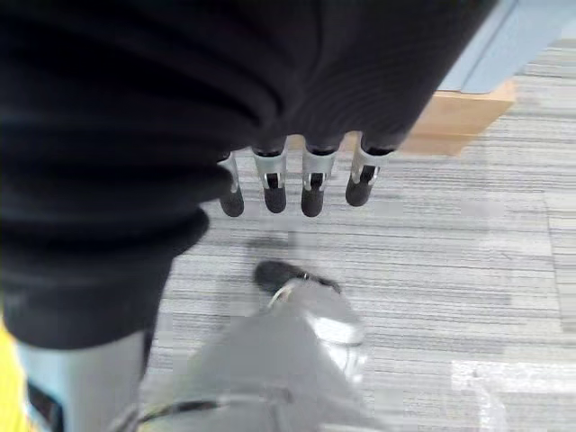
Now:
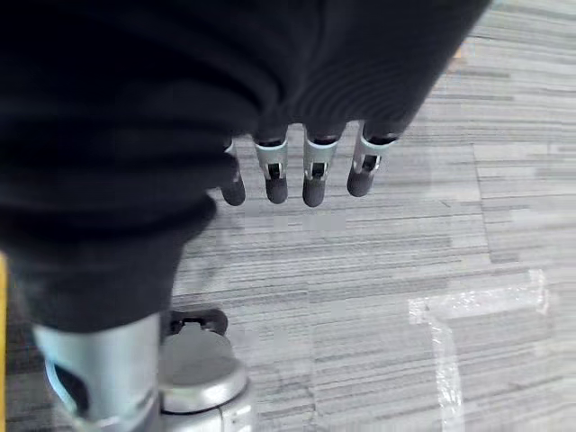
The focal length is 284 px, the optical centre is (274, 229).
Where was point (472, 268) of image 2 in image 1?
[538, 335]
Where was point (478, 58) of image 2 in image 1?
[554, 100]
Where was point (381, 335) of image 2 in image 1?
[414, 395]
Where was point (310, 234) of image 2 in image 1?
[343, 272]
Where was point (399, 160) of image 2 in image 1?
[450, 203]
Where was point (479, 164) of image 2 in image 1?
[551, 214]
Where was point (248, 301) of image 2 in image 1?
hidden
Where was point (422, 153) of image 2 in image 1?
[479, 198]
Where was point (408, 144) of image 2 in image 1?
[463, 187]
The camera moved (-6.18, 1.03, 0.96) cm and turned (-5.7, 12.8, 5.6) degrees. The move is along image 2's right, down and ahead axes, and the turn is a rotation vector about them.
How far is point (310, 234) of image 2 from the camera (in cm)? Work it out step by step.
In image 1: (343, 272)
Lens distortion: small
Corrected for the turn = (343, 272) rotated by (5.7, -12.8, -5.6) degrees = (280, 239)
Parallax in x = 280 − 310 = -30 px
Pixels from centre = 280 − 274 = 6 px
Depth = (focal length × move right − pixels from centre × move ahead) ÷ parallax = (284 × (-6.18) − 6 × 0.96) ÷ (-30) = (-1755.12 − 5.76) ÷ (-30) = -1760.88 ÷ (-30) = 58.7 cm
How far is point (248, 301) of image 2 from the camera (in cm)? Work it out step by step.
In image 1: hidden, so can't triangulate
Estimated depth ≈ 55.1 cm
